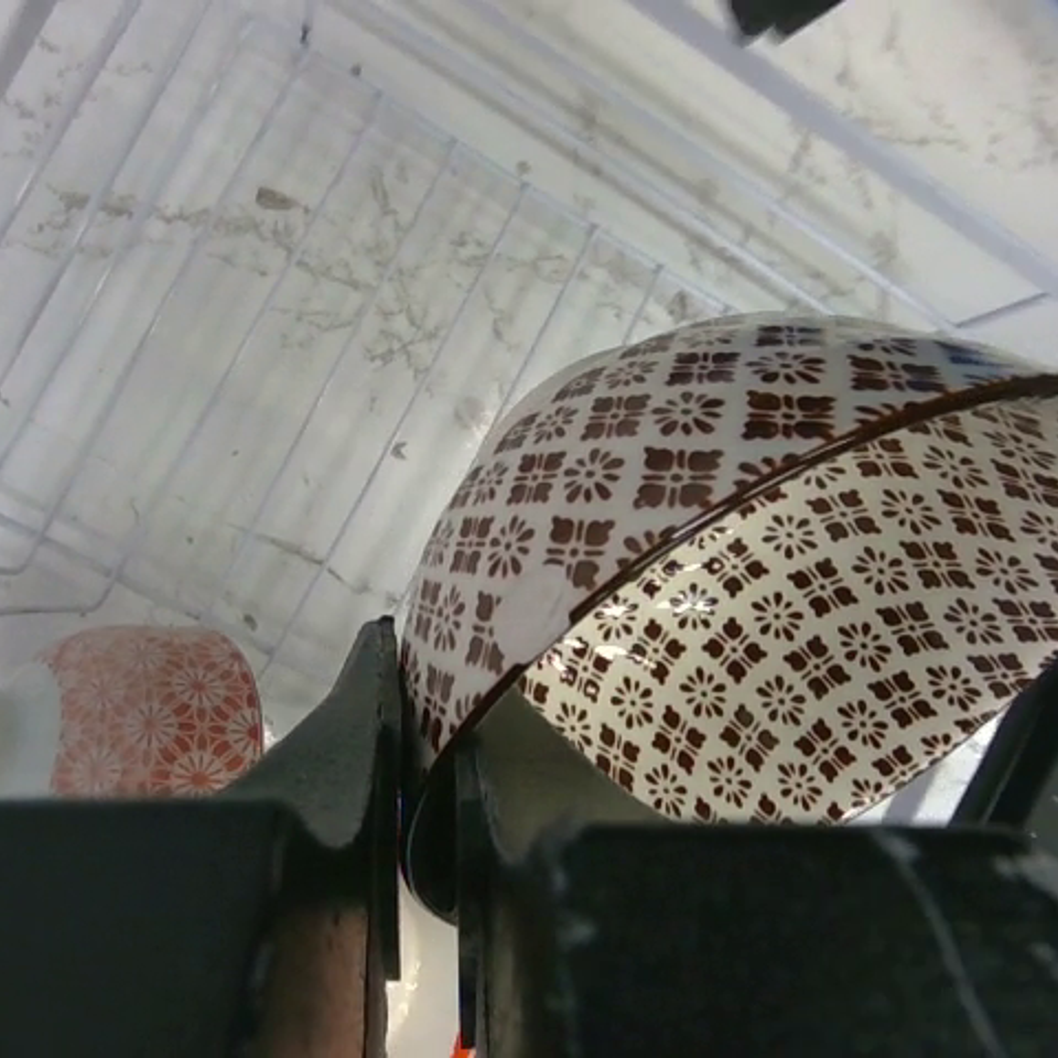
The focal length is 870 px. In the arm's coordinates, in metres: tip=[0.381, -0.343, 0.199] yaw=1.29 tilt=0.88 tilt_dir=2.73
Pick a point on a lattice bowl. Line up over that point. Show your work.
Lattice bowl: pixel (763, 574)
Going straight down, the gripper lands at: (363, 576)
Gap right in the picture ≈ 0.066 m
Gap up in the picture ≈ 0.010 m
Picture right, in the arm's axes = (cos(yaw), sin(yaw)) = (cos(1.29), sin(1.29)) = (0.277, 0.961)
Picture up, in the arm's axes = (-sin(yaw), cos(yaw)) = (-0.961, 0.277)
Move = gap right * picture right + gap up * picture up = 0.066 * (0.277, 0.961) + 0.010 * (-0.961, 0.277) = (0.009, 0.066) m
Goal = tip + move = (0.381, -0.343) + (0.009, 0.066) = (0.390, -0.277) m
Length of the move = sqrt(0.009^2 + 0.066^2) = 0.067 m
Lined up to begin with (within 0.02 m)? 0.067 >= 0.02, so no
